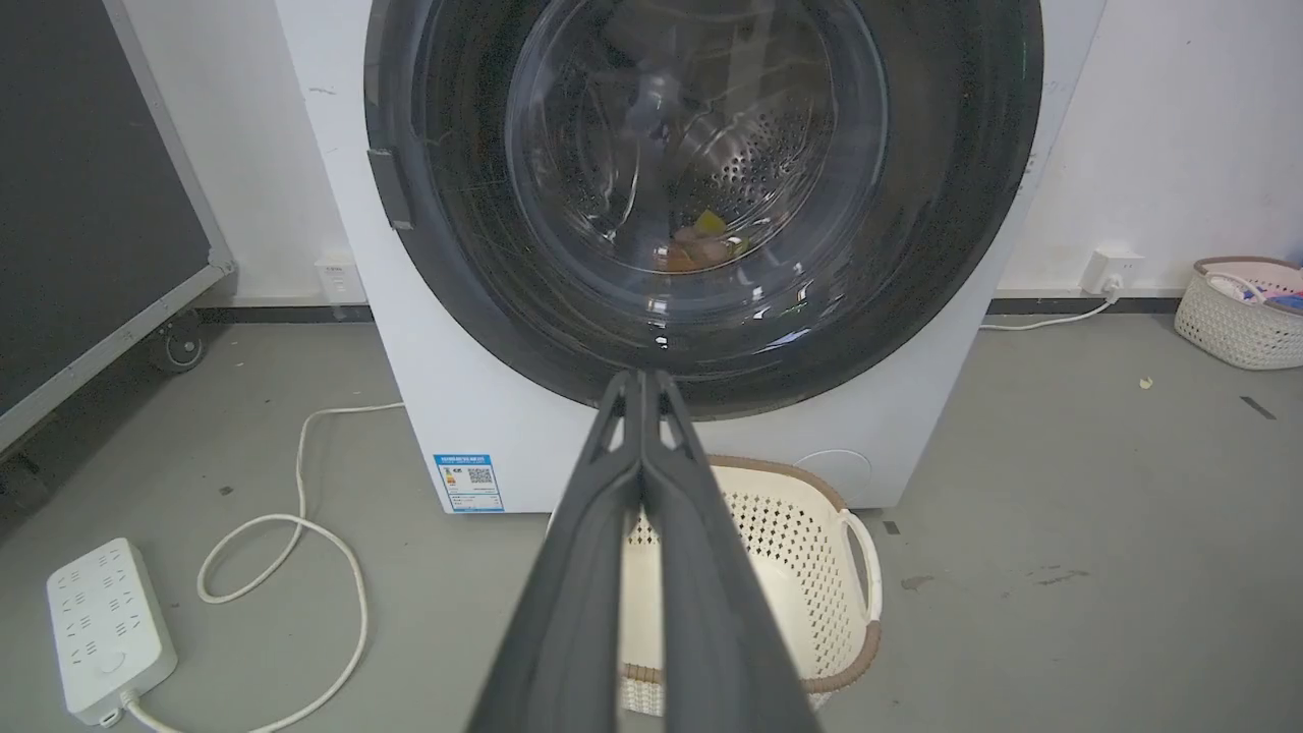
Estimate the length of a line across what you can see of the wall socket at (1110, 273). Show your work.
Physical size ≈ 11.4 cm
Edge pixels: (1101, 294), (1122, 246)
Apparent size = sqrt((1122 - 1101)^2 + (294 - 246)^2) = 52 px
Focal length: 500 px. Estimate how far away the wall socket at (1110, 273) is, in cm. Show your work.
Depth = focal length * physical size / apparent size = 500 * 11.4 / 52 = 109.6 cm
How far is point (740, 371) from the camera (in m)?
0.48
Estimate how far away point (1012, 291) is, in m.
1.09
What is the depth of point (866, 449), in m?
0.61
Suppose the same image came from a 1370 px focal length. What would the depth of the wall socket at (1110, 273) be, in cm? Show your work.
Depth = focal length * physical size / apparent size = 1370 * 11.4 / 52 = 300.3 cm
